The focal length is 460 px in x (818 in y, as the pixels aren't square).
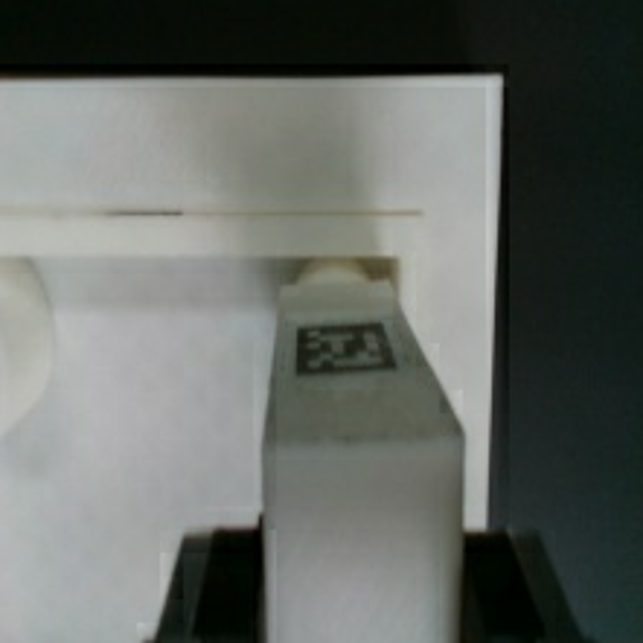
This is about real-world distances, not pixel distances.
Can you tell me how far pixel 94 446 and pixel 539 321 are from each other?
0.16 meters

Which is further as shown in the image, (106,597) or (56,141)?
(106,597)

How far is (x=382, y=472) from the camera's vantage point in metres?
0.07

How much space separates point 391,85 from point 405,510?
0.244 feet

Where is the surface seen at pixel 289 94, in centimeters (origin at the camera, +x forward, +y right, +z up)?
(12.3, -0.9, 3.4)

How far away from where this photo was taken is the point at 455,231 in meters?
0.13

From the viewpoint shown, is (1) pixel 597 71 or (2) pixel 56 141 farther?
(1) pixel 597 71

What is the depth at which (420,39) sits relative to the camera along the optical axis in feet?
0.49

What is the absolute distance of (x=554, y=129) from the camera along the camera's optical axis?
151mm

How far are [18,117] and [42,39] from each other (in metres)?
0.04

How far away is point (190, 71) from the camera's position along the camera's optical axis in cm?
15.2

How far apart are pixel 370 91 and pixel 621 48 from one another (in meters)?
0.09

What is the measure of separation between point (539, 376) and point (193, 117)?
0.410 feet

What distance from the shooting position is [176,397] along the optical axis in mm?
165

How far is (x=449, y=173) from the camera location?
125mm

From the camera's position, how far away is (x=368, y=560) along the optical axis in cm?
7.0

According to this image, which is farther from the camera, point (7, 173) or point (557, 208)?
point (557, 208)

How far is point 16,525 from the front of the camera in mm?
173

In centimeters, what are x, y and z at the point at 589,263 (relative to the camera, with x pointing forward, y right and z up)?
(15.6, 9.1, 1.1)

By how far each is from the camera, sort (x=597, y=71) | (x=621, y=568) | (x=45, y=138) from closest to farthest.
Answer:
(x=45, y=138)
(x=597, y=71)
(x=621, y=568)

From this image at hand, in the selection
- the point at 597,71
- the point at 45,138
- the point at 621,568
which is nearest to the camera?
the point at 45,138

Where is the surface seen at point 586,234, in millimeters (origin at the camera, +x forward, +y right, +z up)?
(155, 90, 17)

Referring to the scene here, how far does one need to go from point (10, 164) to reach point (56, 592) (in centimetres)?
9.7
